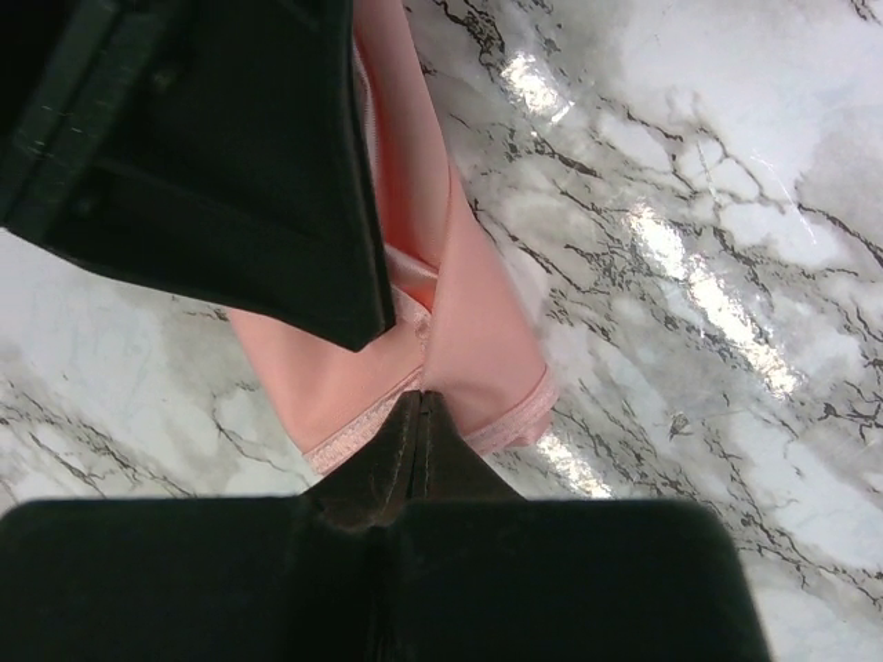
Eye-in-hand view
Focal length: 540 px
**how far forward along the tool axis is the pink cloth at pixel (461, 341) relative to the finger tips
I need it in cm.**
Roughly 1.4 cm.

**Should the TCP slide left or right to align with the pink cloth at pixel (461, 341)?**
Confirmed: right.

